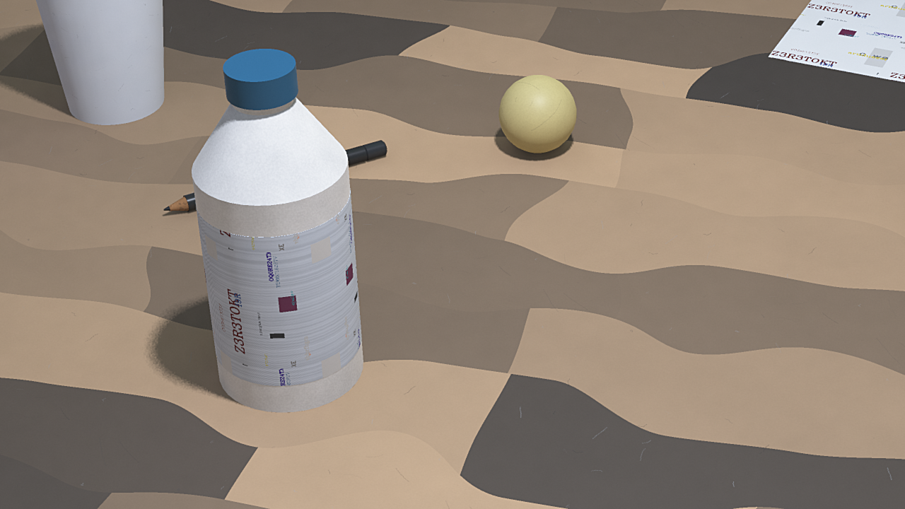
Comparing the ball at x=537, y=114 with the bottle at x=278, y=243, the object at greater depth is the ball.
The range offset of the spot at x=874, y=19 beyond the spot at x=143, y=372 is 28.3 centimeters.
The ball at x=537, y=114 lies at a distance from the bottle at x=278, y=243 of about 24.8 centimeters.
Between the spot at x=89, y=45 and the spot at x=255, y=350, the lens is nearest to the spot at x=255, y=350.
Looking through the camera, the spot at x=201, y=192 is about 71.5 centimeters away.
The estimated depth of the spot at x=243, y=505 from the camera is 71.1 centimeters.
The depth of the spot at x=352, y=237 is 74.7 centimeters.
